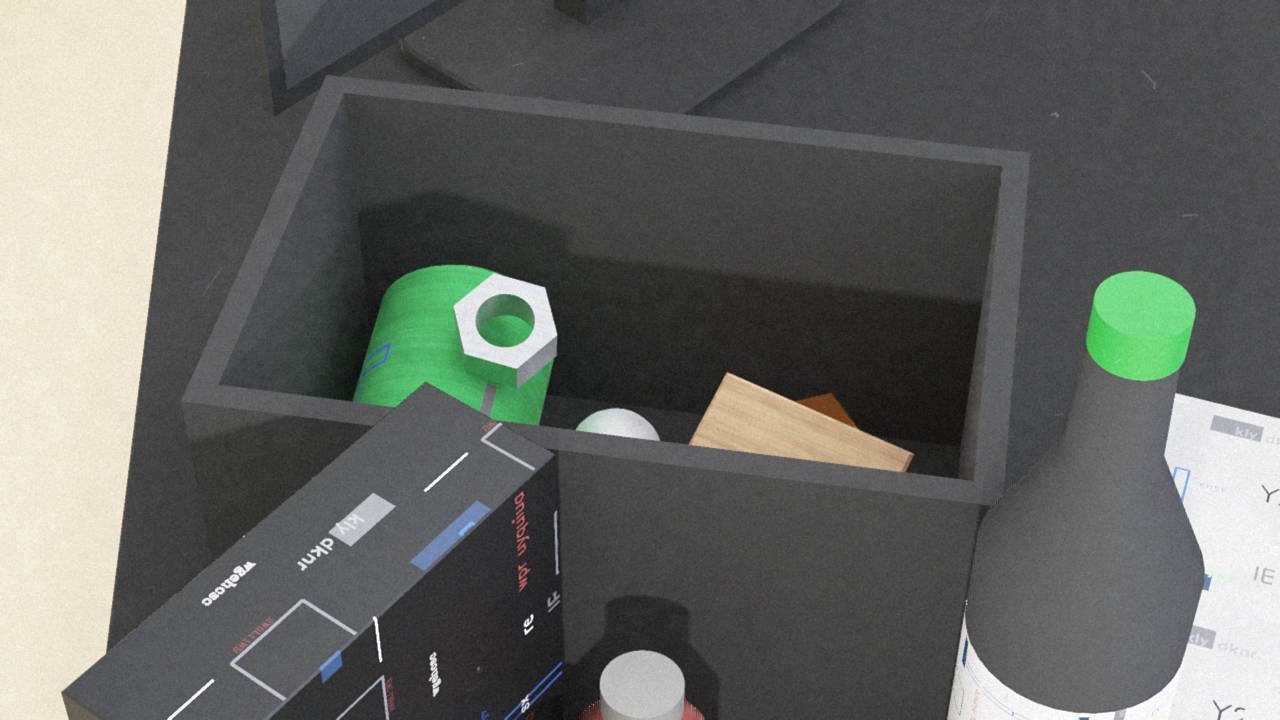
Query: Estimate how far from the lens the bottle at 1092,539 is.
Result: 725 mm
Query: Taking 400 mm as the threshold, is the spot at pixel 628,446 beyond it from the camera?
Result: yes
Query: Which is closer to the camera if you compare the spot at pixel 515,297 and the spot at pixel 974,703?
Result: the spot at pixel 974,703
Query: Q: distance between the nut at 502,303 and the bottle at 1092,539?
Result: 313 mm
Query: Find the distance between the nut at 502,303 and the camera.
Result: 950 mm
Query: Checking: how far is the spot at pixel 1105,292 from the spot at pixel 644,274?
Result: 353 mm
Query: Which one is farther, camera-wise: the spot at pixel 1105,292 or the spot at pixel 644,274?
Result: the spot at pixel 644,274
Query: Estimate how far from the lens the spot at pixel 645,431 is.
Result: 1007 mm
